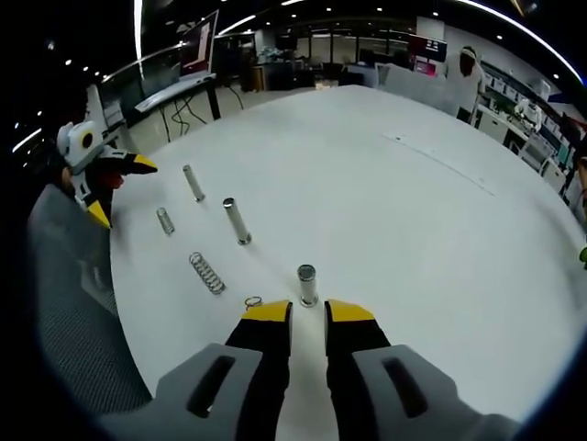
Prompt: distance from camera to the point at [310, 128]?
1: 420 millimeters
2: 203 millimeters
Response: 1: 420 millimeters

Prompt: Estimate the distance from the camera to the point at [448, 107].
1: 469 millimeters
2: 702 millimeters
3: 1052 millimeters
Response: 2: 702 millimeters

Prompt: The point at [245, 118] farther than the point at [339, 296] by?
1: 708 millimeters
2: 82 millimeters
3: 346 millimeters
4: 169 millimeters
Response: 3: 346 millimeters

Prompt: Please compare the point at [416, 298] and the point at [279, 90] and say which is nearer to the camera.
1: the point at [416, 298]
2: the point at [279, 90]
Response: 1: the point at [416, 298]

Prompt: camera to the point at [303, 50] distance pls
1: 7541 millimeters
2: 5007 millimeters
3: 3324 millimeters
Response: 3: 3324 millimeters

